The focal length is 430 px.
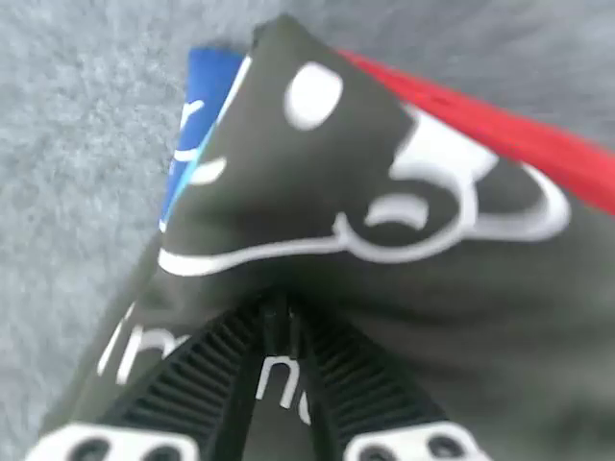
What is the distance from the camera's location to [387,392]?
0.089 meters

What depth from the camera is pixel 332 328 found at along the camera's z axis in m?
0.113

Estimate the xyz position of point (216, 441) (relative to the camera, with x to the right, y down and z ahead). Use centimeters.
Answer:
(-1.8, 3.8, 7.8)

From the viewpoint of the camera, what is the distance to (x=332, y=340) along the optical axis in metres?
0.108

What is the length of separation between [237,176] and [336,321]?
53mm

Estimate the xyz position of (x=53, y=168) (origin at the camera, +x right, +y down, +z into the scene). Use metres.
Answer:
(-0.092, -0.022, 0.152)

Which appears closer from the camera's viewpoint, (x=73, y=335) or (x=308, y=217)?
(x=308, y=217)

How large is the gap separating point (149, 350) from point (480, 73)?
0.153m

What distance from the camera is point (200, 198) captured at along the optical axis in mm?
133

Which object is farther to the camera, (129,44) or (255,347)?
(129,44)

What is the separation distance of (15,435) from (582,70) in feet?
0.861

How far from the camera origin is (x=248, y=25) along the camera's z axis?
5.95 inches

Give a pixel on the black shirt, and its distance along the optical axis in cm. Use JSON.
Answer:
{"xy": [384, 279], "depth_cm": 13.8}

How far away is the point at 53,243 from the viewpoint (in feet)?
0.512

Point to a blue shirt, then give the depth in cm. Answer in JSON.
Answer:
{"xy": [207, 106], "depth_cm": 13.8}

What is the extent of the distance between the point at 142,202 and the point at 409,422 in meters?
0.120

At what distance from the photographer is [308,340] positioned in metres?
0.109

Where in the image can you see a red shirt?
(499, 125)

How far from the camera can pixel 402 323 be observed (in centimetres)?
14.1

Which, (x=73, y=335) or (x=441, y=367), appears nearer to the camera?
(x=441, y=367)
